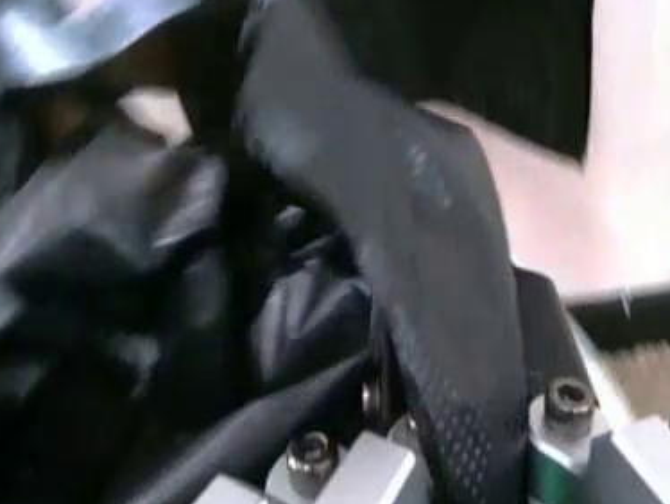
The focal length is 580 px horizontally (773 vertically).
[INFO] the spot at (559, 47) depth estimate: 32 cm.
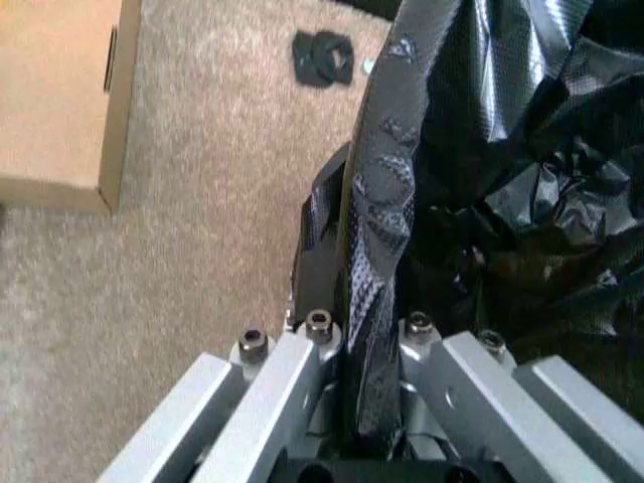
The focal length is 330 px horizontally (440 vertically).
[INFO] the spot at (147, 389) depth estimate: 29 cm.
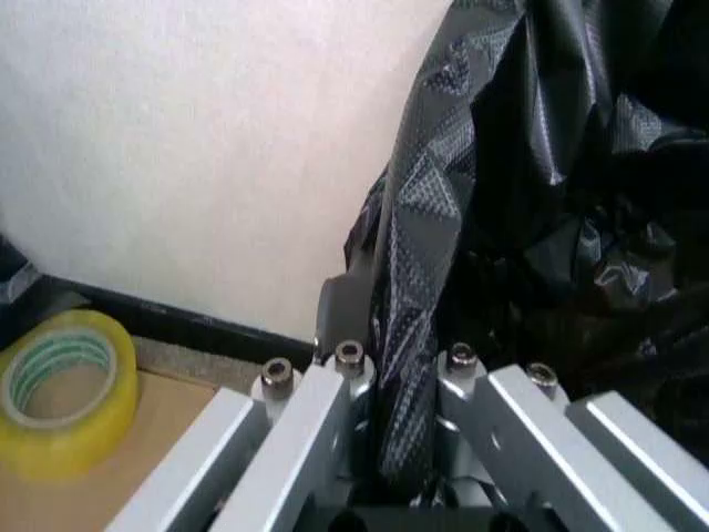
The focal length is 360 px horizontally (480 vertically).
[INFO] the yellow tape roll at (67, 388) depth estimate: 35 cm.
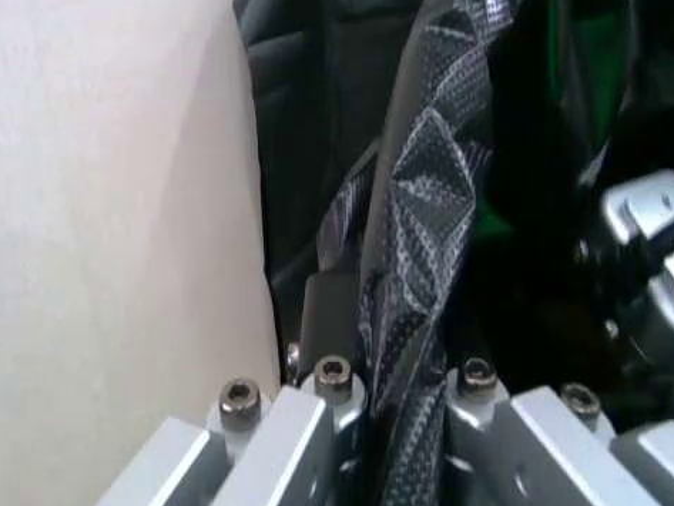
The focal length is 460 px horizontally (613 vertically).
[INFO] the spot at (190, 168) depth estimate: 37 cm.
